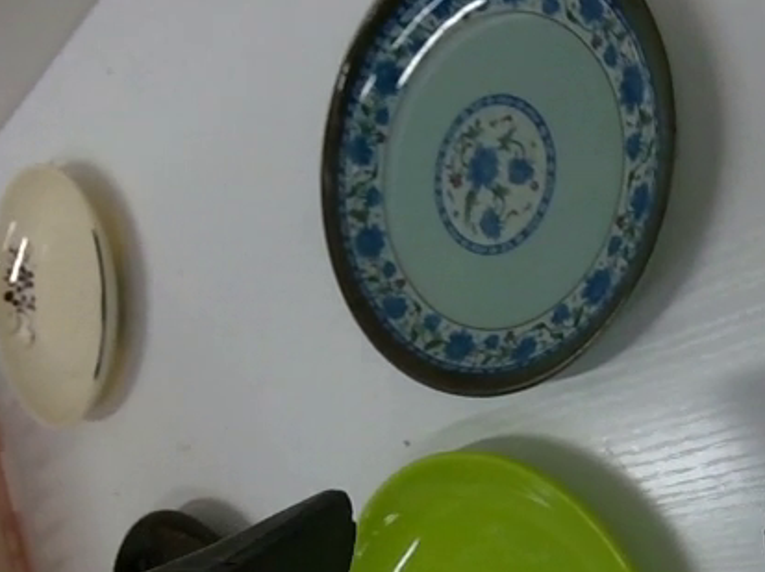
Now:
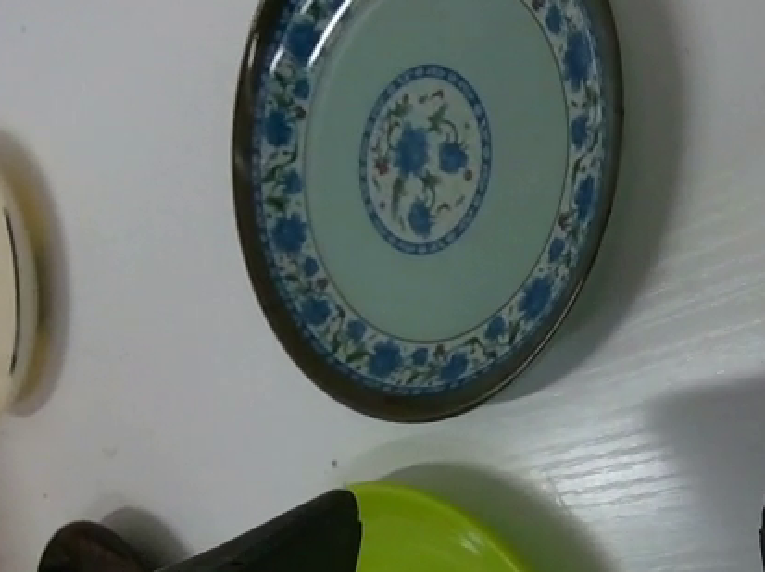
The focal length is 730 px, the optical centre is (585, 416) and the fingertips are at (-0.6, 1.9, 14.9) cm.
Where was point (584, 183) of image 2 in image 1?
[639, 189]
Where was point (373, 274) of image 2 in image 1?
[447, 273]
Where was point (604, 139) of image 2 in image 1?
[657, 152]
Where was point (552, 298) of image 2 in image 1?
[612, 286]
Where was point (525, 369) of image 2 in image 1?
[587, 347]
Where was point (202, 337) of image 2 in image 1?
[282, 337]
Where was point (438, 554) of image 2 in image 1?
[511, 515]
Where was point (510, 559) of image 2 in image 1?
[582, 512]
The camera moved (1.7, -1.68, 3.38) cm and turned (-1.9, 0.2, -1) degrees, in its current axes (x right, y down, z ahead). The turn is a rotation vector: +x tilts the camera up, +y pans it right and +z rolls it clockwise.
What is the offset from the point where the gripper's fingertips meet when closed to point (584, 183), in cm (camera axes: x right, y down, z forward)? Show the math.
In image 1: (639, 189)
Lens distortion: small
Without the rotation = (639, 189) rotated by (1.9, -0.2, 1) degrees = (641, 163)
Parallax in x = 641 − 584 = 57 px
Pixels from centre = 641 − 585 = 56 px
Depth = (focal length × move right − pixels from centre × move ahead) ÷ parallax = (730 × 1.7 − 56 × 3.38) ÷ 57 = (1241 − 189.28) ÷ 57 = 1051.72 ÷ 57 = 18.5 cm
Right of the camera = (x − centre x) × depth ÷ focal length = (584 − 585) × 18.5 ÷ 730 = 0.0 cm
Down from the camera = (y − centre y) × depth ÷ focal length = (183 − 416) × 18.5 ÷ 730 = -5.9 cm
From the fingertips = (right, down, depth) − fingertips = (0.0, -5.9, 18.5) − (-0.6, 1.9, 14.9) = (0.6, -7.8, 3.6) cm
Between the fingers? no
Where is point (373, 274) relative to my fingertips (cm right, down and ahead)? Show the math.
In image 1: (447, 273)
Lens distortion: small
Without the rotation = (447, 273) rotated by (1.9, -0.2, 1) degrees = (446, 245)
Parallax in x = 446 − 373 = 73 px
Pixels from centre = 446 − 585 = -139 px
Depth = (focal length × move right − pixels from centre × move ahead) ÷ parallax = (730 × 1.7 − (-139) × 3.38) ÷ 73 = (1241 − (-469.82)) ÷ 73 = 1710.82 ÷ 73 = 23.4 cm
Right of the camera = (x − centre x) × depth ÷ focal length = (373 − 585) × 23.4 ÷ 730 = -6.8 cm
Down from the camera = (y − centre y) × depth ÷ focal length = (274 − 416) × 23.4 ÷ 730 = -4.6 cm
From the fingertips = (right, down, depth) − fingertips = (-6.8, -4.6, 23.4) − (-0.6, 1.9, 14.9) = (-6.2, -6.5, 8.5) cm
Between the fingers? no
